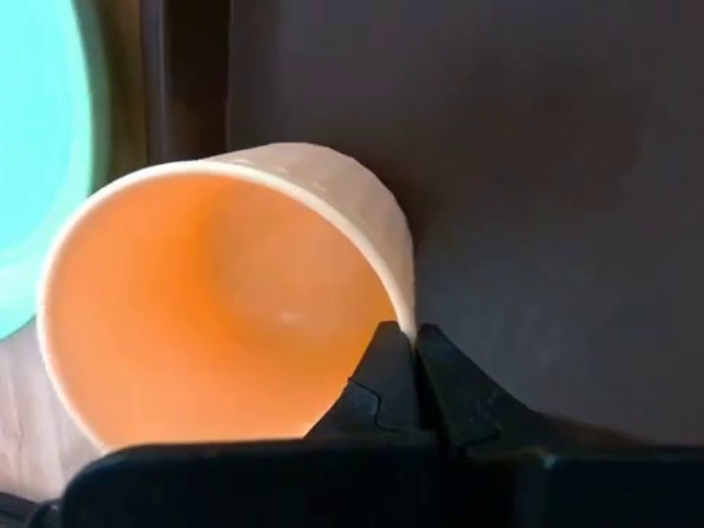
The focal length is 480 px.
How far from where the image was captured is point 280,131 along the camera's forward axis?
0.182m

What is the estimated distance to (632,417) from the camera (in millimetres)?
182

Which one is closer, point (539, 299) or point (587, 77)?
point (587, 77)

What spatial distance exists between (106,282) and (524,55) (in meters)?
0.143

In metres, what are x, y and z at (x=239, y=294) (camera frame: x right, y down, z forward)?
(-0.040, 0.011, 0.173)

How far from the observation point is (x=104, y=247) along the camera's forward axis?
0.123 m

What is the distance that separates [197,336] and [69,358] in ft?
0.136

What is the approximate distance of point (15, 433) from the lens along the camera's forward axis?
0.290 metres

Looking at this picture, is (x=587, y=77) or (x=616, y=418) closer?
(x=587, y=77)

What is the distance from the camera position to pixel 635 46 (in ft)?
0.465

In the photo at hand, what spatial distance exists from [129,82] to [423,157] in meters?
0.121

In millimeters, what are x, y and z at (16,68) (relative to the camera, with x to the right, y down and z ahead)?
(-141, -82, 206)

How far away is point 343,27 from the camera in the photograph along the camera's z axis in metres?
0.164

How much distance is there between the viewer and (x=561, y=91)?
0.152 meters

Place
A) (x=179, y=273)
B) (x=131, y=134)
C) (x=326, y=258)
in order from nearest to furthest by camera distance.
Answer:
(x=179, y=273) < (x=326, y=258) < (x=131, y=134)

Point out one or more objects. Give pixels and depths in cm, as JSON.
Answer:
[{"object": "orange cup", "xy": [214, 323], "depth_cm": 16.5}]

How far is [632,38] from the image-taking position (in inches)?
5.56

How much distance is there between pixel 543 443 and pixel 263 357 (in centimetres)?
12.4
